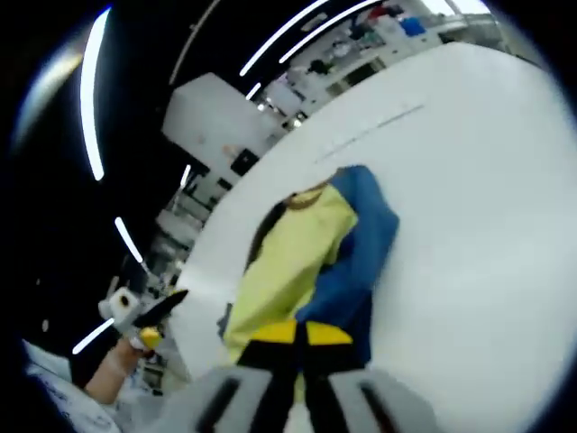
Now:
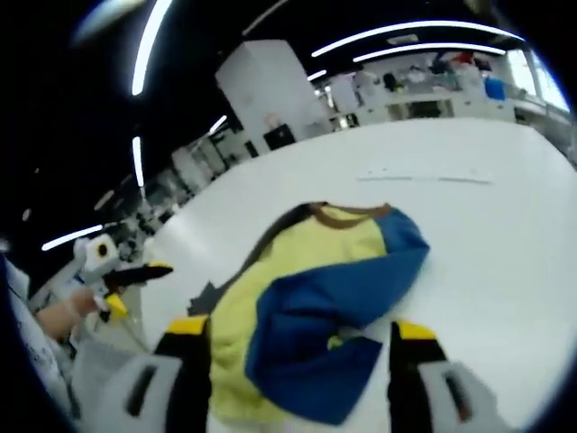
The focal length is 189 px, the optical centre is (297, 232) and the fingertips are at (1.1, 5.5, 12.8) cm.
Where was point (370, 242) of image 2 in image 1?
[335, 204]
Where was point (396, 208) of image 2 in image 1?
[348, 166]
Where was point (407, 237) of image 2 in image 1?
[362, 183]
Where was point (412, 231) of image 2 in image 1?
[364, 176]
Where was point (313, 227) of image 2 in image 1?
[289, 217]
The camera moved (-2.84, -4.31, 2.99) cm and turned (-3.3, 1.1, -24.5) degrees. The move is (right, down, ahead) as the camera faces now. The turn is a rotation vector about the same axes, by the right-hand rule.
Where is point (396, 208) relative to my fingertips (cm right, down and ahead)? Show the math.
In image 1: (348, 166)
Lens distortion: too large to triangulate
Depth by eye ~ 25.0 cm
Right of the camera ~ 14.5 cm
Down from the camera ~ -3.6 cm
From the fingertips = (right, down, depth) - fingertips = (14.5, -3.6, 25.0) - (1.1, 5.5, 12.8) = (13.4, -9.1, 12.2) cm
Between the fingers? no
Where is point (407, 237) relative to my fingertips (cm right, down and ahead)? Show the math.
In image 1: (362, 183)
Lens distortion: large, but it has little effect on this depth
With the camera's turn undone = (362, 183) rotated by (3.3, -1.1, 24.5) degrees = (376, 203)
Disparity in y = 203 - 237 = -34 px
Pixels from centre = 203 - 232 = -29 px
Depth = (focal length * move down - pixels from centre * move ahead) / disparity = (189 * (-4.31) - (-29) * 2.99) / (-34) = (-814.59 - (-86.71)) / (-34) = -727.88 / (-34) = 21.4 cm
Right of the camera ~ 14.0 cm
Down from the camera ~ 0.6 cm
From the fingertips = (right, down, depth) - fingertips = (14.0, 0.6, 21.4) - (1.1, 5.5, 12.8) = (12.9, -4.9, 8.6) cm
Between the fingers? no
